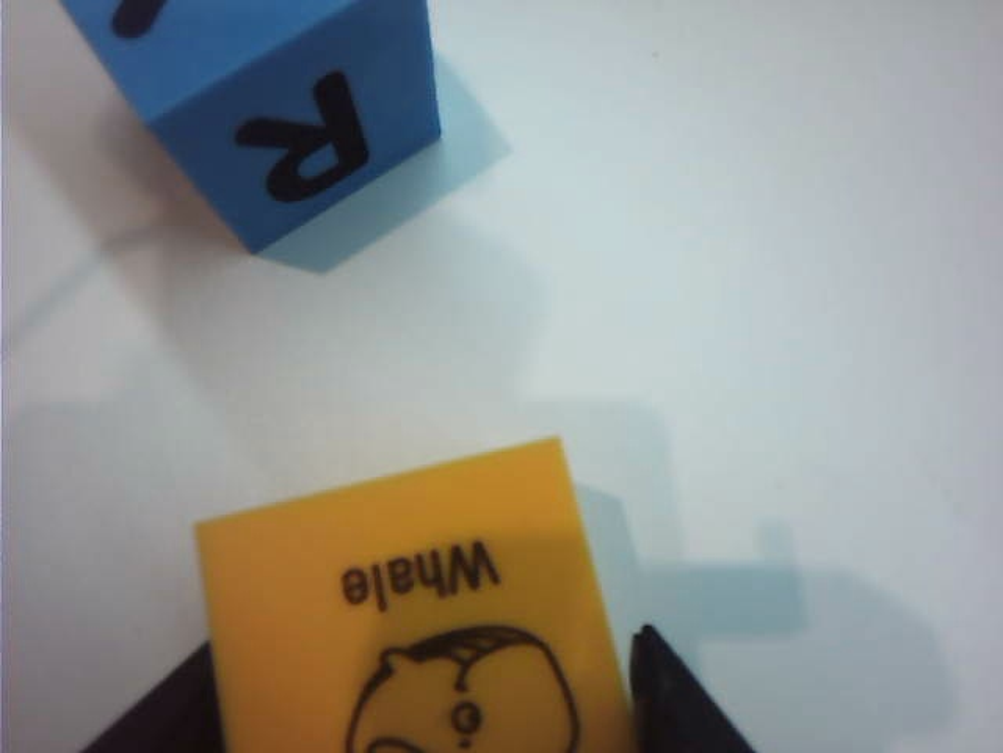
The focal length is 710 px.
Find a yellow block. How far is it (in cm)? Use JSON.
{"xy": [412, 612], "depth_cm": 9.4}
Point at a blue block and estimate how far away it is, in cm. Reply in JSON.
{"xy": [284, 102], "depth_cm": 12.4}
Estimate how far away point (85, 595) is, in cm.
14.0
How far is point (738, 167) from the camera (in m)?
0.162
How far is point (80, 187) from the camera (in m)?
0.159
